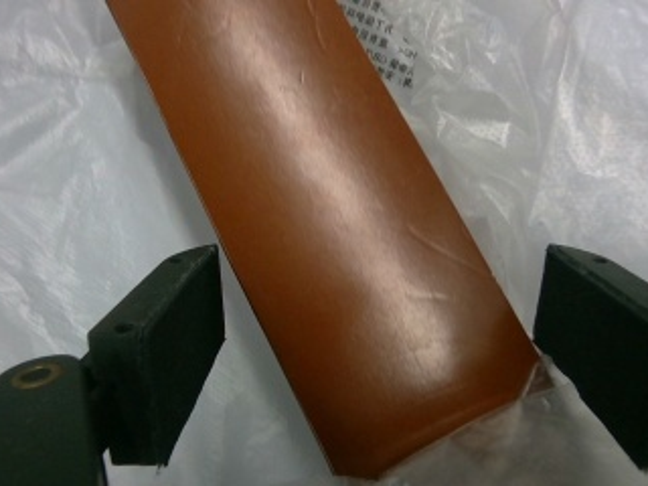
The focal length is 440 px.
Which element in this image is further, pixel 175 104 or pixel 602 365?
pixel 175 104

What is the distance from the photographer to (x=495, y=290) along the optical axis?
102 mm

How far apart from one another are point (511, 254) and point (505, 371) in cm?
6.3

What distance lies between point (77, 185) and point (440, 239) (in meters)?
0.11

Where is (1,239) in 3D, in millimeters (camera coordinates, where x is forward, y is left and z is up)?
(130, 93, 1)

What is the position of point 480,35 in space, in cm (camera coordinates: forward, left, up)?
(15.8, -5.7, 7.6)

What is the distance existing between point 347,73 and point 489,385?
9.1 centimetres

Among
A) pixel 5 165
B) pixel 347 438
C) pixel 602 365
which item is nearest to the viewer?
pixel 602 365

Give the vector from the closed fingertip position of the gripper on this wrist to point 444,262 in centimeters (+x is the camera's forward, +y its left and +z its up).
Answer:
(0.7, -2.0, 0.1)

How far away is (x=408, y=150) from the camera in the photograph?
124mm

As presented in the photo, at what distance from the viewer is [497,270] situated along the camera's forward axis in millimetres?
144

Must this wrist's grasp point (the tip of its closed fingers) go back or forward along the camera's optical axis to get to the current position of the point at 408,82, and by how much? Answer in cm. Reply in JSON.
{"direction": "forward", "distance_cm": 4.1}

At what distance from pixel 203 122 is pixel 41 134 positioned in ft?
0.18

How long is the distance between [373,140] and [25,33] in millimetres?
118

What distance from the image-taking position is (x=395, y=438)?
0.10 metres

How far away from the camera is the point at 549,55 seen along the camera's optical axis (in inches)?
6.39

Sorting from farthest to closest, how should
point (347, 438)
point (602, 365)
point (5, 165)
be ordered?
point (5, 165) > point (347, 438) > point (602, 365)

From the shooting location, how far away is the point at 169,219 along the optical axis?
0.449ft

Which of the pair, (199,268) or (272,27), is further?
(272,27)

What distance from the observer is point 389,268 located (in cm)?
11.7

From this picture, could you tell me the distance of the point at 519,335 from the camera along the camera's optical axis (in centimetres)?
9.5

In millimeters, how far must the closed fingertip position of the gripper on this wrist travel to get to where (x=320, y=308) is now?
18

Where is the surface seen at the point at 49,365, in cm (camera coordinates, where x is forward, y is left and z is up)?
(6.5, 3.9, -1.8)

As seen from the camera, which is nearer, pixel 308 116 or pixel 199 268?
pixel 199 268

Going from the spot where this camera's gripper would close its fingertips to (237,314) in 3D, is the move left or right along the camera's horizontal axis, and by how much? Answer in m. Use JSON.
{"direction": "left", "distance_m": 0.035}

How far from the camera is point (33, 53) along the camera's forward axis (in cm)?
14.3
